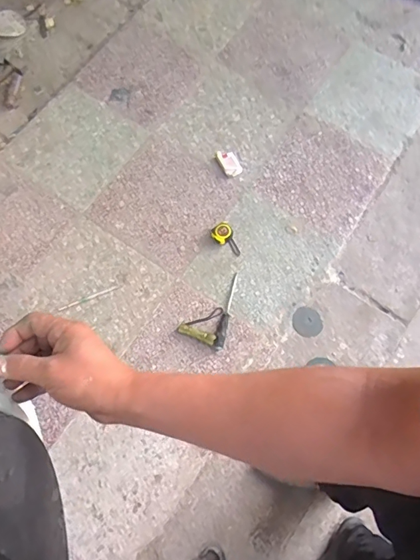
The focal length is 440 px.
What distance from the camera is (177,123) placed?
5.299ft

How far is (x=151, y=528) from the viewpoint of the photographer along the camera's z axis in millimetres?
1215

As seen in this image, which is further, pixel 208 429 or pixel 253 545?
pixel 253 545

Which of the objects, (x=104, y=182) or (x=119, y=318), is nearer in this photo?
(x=119, y=318)

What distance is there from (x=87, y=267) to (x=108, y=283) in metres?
0.10

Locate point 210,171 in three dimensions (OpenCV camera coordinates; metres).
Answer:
(0.004, -0.383, 1.545)

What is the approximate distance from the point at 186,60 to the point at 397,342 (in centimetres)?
128.2

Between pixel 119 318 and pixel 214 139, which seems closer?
pixel 119 318

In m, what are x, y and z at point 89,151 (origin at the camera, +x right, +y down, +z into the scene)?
(-0.429, -0.458, 1.562)

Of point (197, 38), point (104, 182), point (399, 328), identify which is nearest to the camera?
point (399, 328)

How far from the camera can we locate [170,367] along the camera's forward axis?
134.1cm

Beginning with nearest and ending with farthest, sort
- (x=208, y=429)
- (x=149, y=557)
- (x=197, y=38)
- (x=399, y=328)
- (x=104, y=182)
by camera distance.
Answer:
1. (x=208, y=429)
2. (x=149, y=557)
3. (x=399, y=328)
4. (x=104, y=182)
5. (x=197, y=38)

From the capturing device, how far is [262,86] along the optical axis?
165.8 cm

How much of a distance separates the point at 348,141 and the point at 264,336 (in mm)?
785

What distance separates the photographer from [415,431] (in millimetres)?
329

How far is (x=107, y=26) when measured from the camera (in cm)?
176.5

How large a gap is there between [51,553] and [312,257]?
1145 mm

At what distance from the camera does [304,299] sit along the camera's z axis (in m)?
1.41

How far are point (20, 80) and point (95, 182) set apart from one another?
1.717ft

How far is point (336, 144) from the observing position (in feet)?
5.18

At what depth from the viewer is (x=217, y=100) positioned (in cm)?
164.2

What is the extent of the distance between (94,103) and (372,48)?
1.11 meters

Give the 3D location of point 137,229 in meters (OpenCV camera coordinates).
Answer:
(-0.245, -0.169, 1.477)
